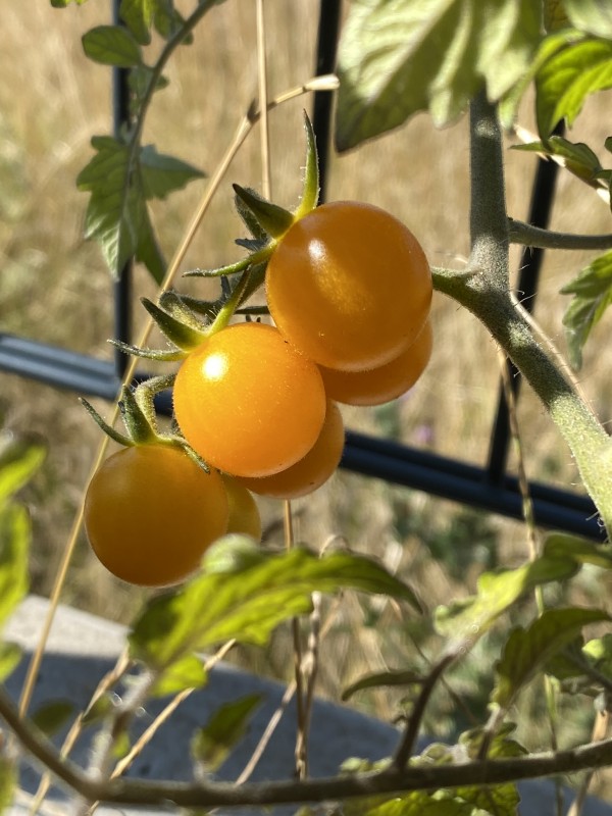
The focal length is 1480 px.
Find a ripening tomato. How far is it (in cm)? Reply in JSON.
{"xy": [348, 287], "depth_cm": 22.5}
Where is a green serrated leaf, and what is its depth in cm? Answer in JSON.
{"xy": [248, 597], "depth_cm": 18.5}
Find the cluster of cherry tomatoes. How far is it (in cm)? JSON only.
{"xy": [271, 392], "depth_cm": 23.0}
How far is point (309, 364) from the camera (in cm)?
23.6
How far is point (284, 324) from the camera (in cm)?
23.3
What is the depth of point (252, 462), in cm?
23.4
